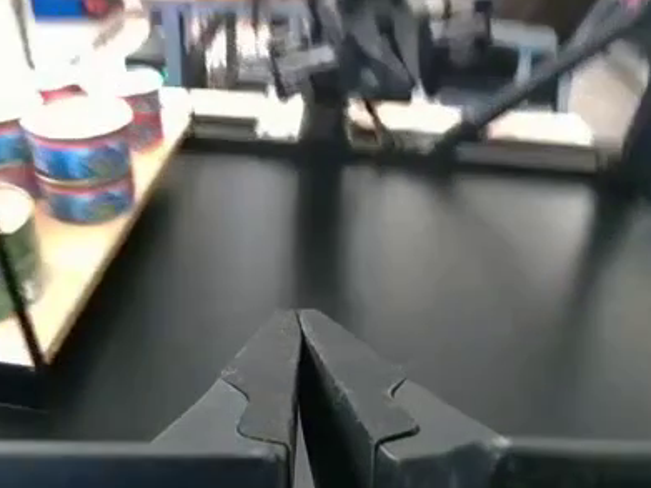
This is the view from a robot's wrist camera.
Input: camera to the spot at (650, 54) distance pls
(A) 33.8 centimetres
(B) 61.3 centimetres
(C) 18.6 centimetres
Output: B
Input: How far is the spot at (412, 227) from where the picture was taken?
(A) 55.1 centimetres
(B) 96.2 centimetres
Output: A
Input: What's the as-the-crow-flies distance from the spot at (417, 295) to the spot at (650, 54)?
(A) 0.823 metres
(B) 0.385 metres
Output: B
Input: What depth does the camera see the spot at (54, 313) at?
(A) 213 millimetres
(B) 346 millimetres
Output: B
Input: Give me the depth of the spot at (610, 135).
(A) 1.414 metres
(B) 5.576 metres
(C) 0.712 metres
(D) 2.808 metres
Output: C
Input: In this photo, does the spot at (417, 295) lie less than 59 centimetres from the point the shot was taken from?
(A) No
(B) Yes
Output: B
